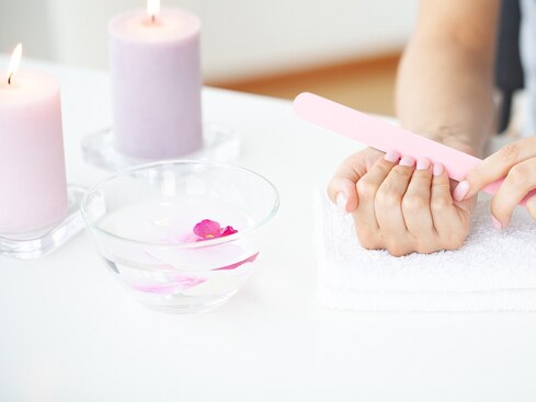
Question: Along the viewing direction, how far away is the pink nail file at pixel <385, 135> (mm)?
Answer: The depth is 914 millimetres.

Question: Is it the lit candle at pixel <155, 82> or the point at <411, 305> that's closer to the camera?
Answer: The point at <411, 305> sits closer.

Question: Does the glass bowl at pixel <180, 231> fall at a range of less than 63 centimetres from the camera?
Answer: No.

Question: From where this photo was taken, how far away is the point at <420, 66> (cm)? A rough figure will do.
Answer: Looks like 119 centimetres.

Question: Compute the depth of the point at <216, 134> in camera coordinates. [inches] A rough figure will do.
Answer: It's about 43 inches away.

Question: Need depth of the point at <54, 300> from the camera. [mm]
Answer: Estimated at 890 millimetres.

